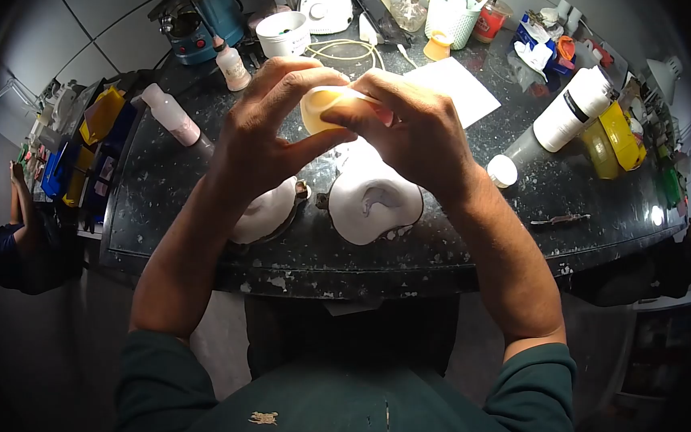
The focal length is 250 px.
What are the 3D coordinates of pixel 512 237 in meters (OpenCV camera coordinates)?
(0.161, 0.021, 0.198)

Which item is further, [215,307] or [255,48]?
[215,307]

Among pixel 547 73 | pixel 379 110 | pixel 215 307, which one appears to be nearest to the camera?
pixel 379 110

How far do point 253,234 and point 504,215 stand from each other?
0.845 ft

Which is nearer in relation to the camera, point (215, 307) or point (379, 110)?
point (379, 110)

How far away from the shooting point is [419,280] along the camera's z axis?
275 millimetres

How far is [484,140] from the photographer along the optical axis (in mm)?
320

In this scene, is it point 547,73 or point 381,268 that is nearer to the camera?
point 381,268

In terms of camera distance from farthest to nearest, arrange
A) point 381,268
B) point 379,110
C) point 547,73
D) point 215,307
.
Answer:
point 215,307 > point 547,73 > point 381,268 > point 379,110

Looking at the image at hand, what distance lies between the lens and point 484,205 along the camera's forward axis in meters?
0.20

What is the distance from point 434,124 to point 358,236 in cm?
14.1

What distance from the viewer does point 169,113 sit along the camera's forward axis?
0.25 metres

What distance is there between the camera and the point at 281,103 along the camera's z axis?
0.489ft

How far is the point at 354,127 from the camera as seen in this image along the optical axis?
18.7cm

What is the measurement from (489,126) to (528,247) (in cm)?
22.0

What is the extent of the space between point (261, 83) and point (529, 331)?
0.36m

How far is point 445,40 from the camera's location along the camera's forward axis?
1.089ft

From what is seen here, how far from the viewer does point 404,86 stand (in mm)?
158

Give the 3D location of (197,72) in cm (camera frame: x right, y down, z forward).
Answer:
(-29.8, -29.2, 37.2)

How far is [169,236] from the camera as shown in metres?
0.21

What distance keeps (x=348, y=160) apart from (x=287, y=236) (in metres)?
0.12

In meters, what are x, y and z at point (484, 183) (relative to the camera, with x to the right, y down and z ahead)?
(0.128, -0.029, 0.200)

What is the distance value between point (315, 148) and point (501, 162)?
0.27m
